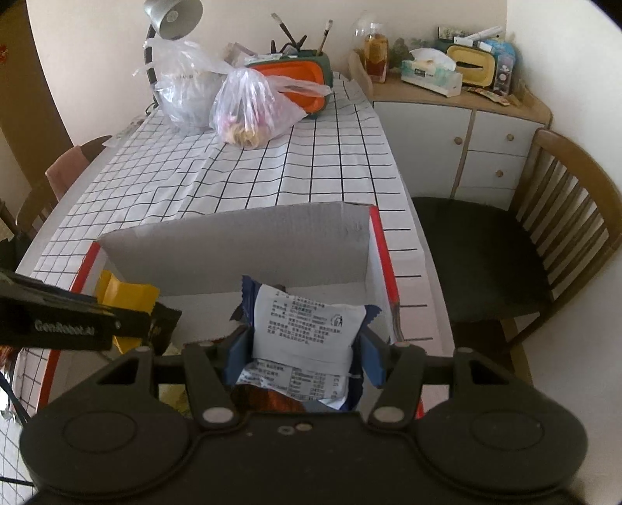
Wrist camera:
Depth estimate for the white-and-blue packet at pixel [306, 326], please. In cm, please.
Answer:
13.1
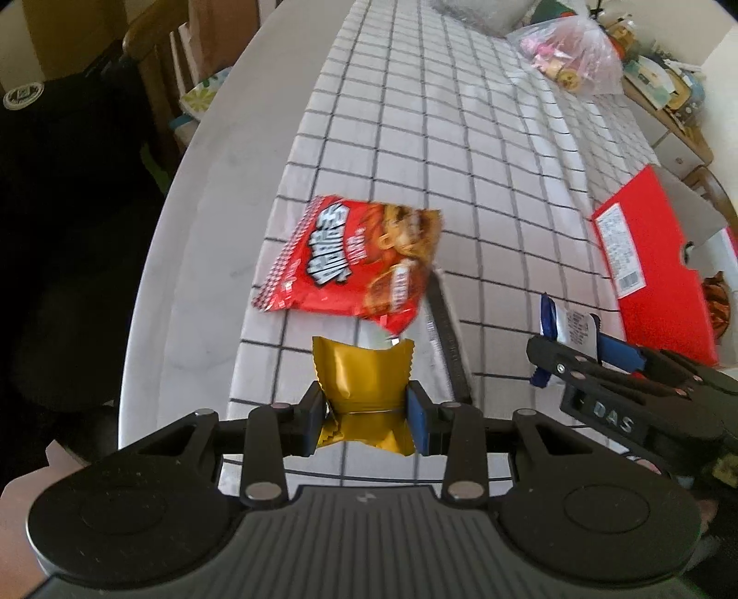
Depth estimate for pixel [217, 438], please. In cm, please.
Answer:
8.5
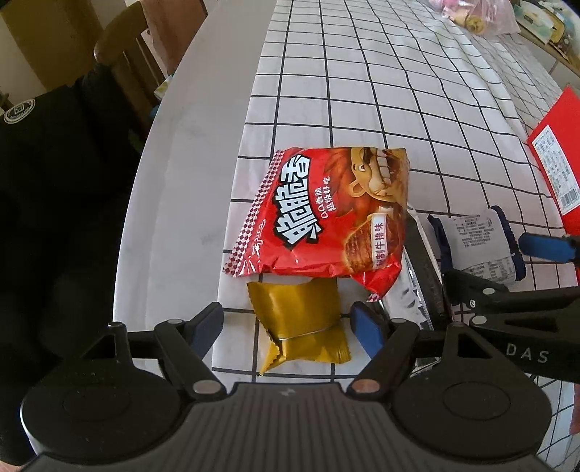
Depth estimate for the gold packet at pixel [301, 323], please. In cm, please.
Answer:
13.8
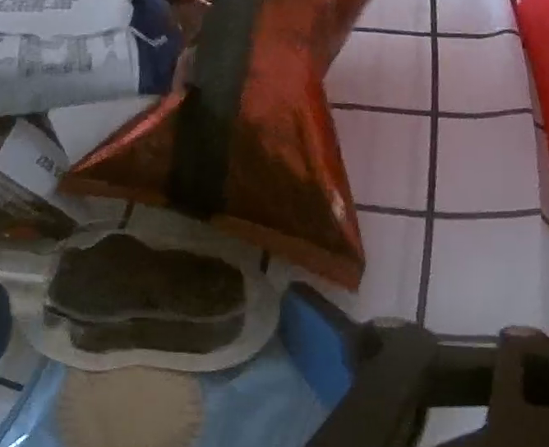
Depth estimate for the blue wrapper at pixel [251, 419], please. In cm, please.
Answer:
14.8
